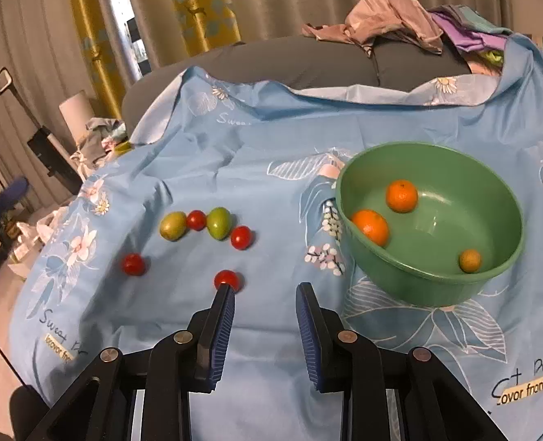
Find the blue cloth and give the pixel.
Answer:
[269,158]

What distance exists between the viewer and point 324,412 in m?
0.143

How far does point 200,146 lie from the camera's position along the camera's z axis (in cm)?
51.7

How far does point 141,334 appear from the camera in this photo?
0.666 feet

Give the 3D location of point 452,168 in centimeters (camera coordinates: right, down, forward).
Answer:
(22.9, -6.7, 25.4)

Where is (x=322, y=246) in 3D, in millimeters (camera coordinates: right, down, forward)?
(50, 25, 244)

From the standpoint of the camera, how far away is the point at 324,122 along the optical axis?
0.516m

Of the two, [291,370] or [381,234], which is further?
[381,234]

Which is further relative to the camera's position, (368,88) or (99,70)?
(99,70)

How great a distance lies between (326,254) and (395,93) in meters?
0.462

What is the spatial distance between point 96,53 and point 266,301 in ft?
4.392

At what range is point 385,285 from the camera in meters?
0.201

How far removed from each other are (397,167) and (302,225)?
0.477 ft

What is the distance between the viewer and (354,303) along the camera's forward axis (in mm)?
220

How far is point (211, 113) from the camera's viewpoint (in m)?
0.602

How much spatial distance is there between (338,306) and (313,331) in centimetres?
12.1

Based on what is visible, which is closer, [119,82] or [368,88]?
[368,88]

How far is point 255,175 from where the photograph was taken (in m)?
0.377
